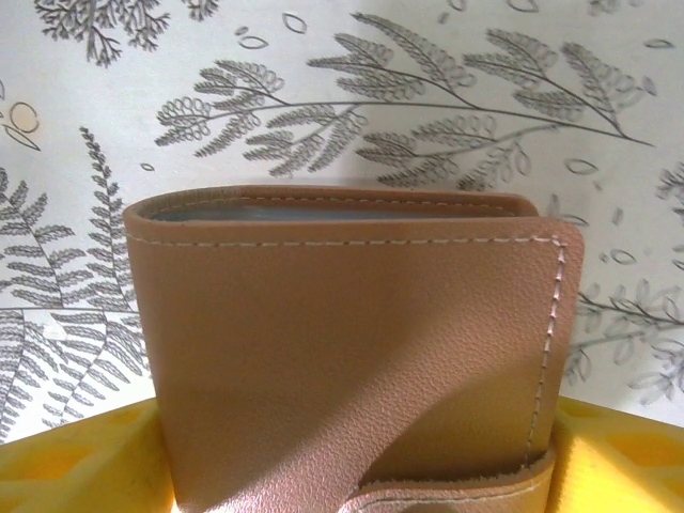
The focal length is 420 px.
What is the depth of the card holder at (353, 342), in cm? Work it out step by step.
Real span: about 6.9 cm
Opposite edges: (148, 349), (568, 349)
Span in pixels = 568 - 148 = 420 px
Depth = focal length * real span / span in pixels = 420 * 6.9 / 420 = 6.9 cm
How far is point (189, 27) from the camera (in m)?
0.09
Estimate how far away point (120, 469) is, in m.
0.07
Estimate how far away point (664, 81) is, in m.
0.09
